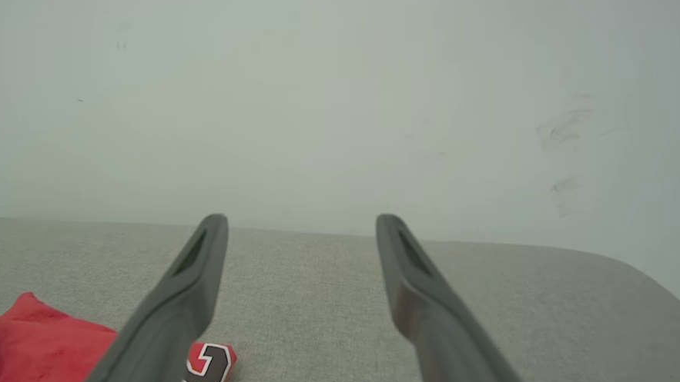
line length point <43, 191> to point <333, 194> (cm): 61
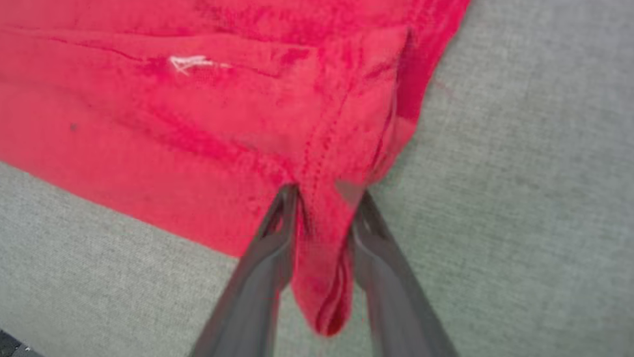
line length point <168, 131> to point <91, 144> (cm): 3
